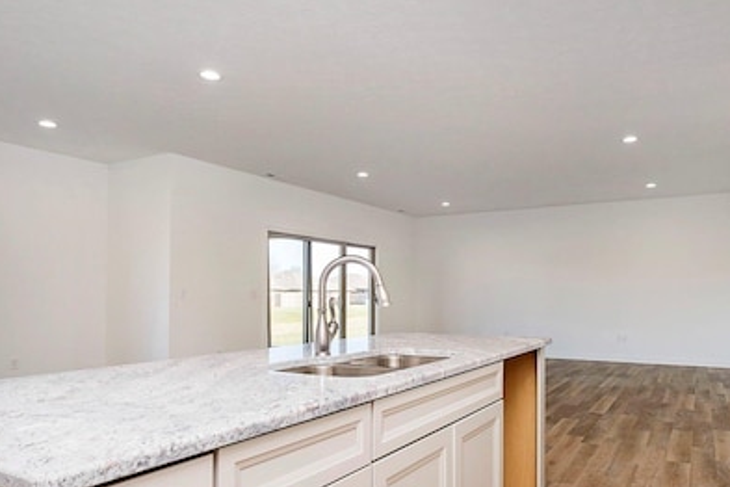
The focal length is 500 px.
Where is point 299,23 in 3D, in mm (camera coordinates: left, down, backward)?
(321, -1172, -2926)

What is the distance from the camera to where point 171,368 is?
1.67 meters

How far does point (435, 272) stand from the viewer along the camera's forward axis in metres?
9.70

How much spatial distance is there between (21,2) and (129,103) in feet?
4.52

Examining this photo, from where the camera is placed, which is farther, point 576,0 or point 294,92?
point 294,92

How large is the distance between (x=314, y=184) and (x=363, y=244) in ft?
5.70

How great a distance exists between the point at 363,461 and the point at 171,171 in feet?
16.8

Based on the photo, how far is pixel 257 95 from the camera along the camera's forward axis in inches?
158

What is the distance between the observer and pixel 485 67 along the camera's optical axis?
3.31 meters

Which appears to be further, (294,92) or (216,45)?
(294,92)

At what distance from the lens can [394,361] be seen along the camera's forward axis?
2120 mm

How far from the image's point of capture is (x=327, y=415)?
1.12 m

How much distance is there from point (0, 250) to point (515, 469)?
5341mm

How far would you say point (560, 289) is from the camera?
26.8ft

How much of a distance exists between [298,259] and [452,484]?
6.02 meters

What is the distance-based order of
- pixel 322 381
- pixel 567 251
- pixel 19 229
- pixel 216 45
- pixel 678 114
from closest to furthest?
pixel 322 381, pixel 216 45, pixel 678 114, pixel 19 229, pixel 567 251

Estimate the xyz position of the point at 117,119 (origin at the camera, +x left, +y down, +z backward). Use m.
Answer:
(2.03, -1.01, -4.72)

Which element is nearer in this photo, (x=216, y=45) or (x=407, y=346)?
(x=407, y=346)

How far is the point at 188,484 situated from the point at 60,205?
5.96 metres

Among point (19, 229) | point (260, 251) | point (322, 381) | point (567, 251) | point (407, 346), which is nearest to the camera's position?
point (322, 381)

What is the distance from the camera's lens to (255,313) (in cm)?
657

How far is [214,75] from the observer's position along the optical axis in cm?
367

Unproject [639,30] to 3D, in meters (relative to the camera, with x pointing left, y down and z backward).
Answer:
(-1.52, -1.16, -2.70)
